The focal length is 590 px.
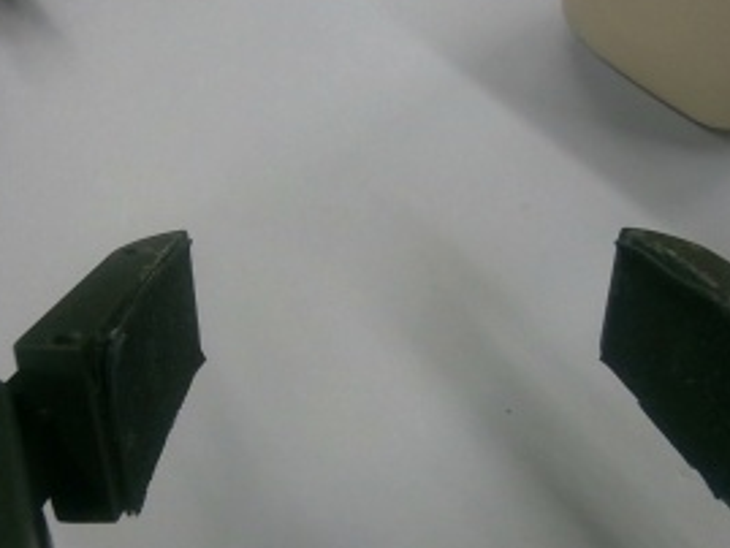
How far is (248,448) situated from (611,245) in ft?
0.371

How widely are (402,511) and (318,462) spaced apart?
0.025 m

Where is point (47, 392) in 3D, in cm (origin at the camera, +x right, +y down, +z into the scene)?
(-3.8, 1.4, 6.9)

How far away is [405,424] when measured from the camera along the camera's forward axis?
0.497ft

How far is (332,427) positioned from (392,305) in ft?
0.124

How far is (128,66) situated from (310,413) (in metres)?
0.175

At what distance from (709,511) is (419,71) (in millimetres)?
156

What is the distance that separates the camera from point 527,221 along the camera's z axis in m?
0.170

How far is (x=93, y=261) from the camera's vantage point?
20.3 centimetres

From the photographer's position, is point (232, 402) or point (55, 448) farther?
point (232, 402)

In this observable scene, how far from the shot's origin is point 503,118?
18.9 centimetres

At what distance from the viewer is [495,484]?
139 millimetres

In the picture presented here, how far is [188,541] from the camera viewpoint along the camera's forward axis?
151 millimetres

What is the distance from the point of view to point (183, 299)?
0.311ft

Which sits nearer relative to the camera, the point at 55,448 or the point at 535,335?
the point at 55,448

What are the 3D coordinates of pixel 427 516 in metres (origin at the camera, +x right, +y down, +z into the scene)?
(0.015, 0.058, 0.140)

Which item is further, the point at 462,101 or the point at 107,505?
the point at 462,101

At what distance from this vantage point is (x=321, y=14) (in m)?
0.232

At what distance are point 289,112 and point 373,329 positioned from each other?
9.2cm

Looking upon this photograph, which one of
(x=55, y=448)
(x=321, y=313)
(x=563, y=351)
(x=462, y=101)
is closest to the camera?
(x=55, y=448)

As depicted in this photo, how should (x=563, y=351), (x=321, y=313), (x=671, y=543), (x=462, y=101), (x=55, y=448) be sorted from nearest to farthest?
(x=55, y=448), (x=671, y=543), (x=563, y=351), (x=321, y=313), (x=462, y=101)

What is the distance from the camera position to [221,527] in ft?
0.495

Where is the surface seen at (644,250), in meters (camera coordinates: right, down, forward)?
(0.043, -0.004, 0.091)
